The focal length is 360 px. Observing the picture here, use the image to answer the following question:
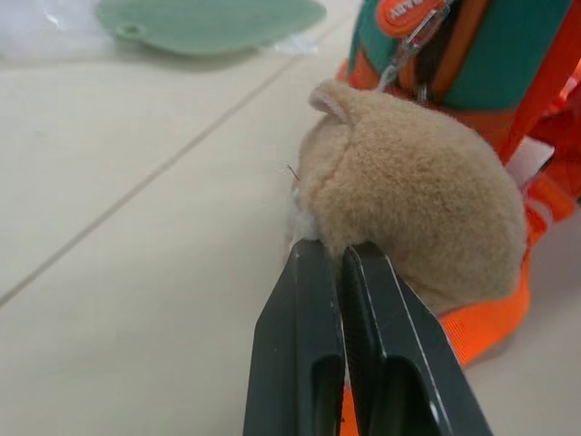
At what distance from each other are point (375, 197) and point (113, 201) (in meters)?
0.224

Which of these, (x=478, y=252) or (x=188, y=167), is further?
(x=188, y=167)

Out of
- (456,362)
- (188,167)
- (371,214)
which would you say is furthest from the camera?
(188,167)

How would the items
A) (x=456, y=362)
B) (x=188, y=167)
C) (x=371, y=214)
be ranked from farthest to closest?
(x=188, y=167), (x=371, y=214), (x=456, y=362)

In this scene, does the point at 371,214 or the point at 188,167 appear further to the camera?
the point at 188,167

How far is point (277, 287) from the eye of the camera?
0.073 metres

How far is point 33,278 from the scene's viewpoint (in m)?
0.207

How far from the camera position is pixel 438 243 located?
0.285 ft

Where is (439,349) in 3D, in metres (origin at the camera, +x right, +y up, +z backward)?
(0.025, -0.022, -0.059)

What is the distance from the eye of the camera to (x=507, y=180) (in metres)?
0.092

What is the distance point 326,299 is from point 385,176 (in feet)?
0.114

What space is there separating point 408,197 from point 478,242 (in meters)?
0.021

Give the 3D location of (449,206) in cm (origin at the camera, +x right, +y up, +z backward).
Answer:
(3.8, 0.3, -8.5)

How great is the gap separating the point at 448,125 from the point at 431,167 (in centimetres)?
1.8

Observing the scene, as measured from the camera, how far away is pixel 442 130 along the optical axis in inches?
3.63

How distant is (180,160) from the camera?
0.289 metres

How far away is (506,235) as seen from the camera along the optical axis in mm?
87

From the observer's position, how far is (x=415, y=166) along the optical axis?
0.085 meters

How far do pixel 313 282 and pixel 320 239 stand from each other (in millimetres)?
16

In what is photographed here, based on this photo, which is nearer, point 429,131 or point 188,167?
point 429,131

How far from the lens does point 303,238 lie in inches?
3.32

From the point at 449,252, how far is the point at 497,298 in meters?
0.021

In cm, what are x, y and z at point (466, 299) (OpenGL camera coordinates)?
(4.7, -2.1, -9.4)
